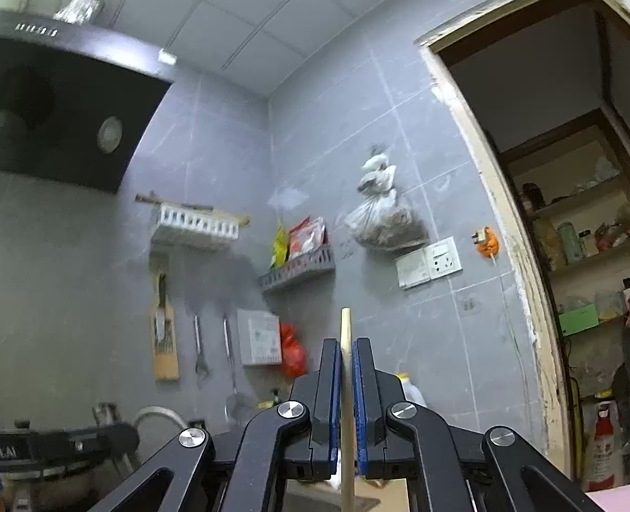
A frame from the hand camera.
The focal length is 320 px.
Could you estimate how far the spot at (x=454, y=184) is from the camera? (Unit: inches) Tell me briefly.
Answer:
Roughly 29.1 inches.
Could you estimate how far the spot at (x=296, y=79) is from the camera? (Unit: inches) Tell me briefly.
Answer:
Roughly 52.4 inches.
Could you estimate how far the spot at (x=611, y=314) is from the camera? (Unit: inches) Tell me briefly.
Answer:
Roughly 45.6 inches.
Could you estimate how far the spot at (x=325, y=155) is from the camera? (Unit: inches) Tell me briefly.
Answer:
Roughly 43.3 inches.
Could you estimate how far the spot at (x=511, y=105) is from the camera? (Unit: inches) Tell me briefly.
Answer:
Roughly 62.3 inches.
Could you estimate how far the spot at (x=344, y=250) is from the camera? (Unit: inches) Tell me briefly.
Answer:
Roughly 38.1 inches.
